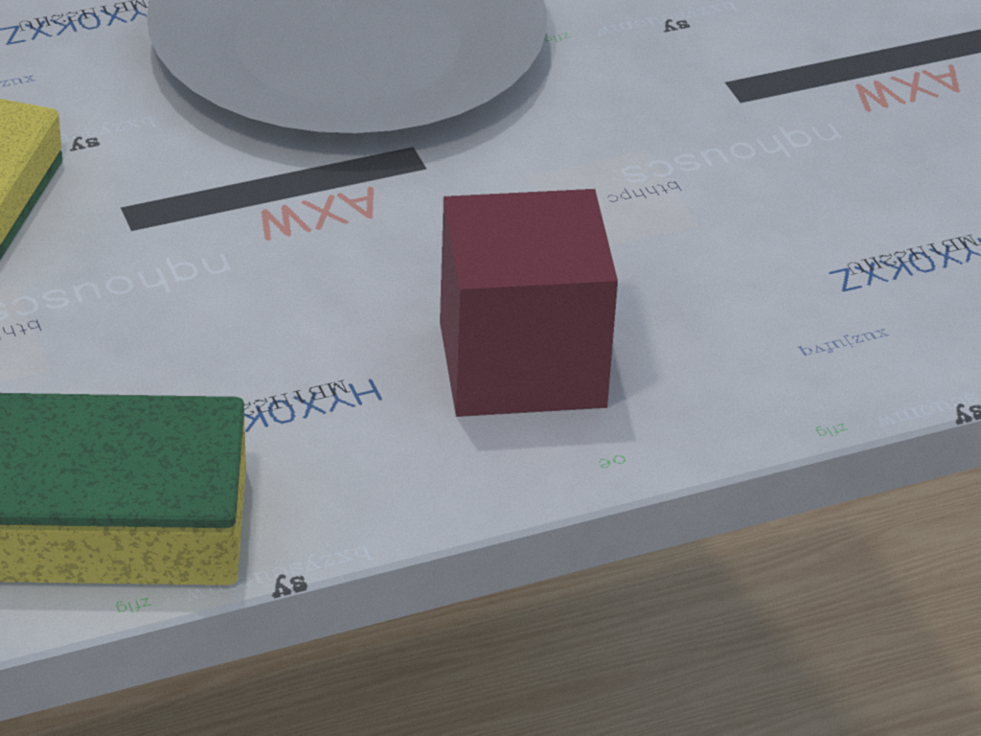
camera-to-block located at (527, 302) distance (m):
1.05
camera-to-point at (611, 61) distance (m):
1.26
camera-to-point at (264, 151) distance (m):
1.21
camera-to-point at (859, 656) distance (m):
2.01
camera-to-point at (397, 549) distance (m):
1.03
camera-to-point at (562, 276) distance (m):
1.05
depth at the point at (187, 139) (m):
1.21
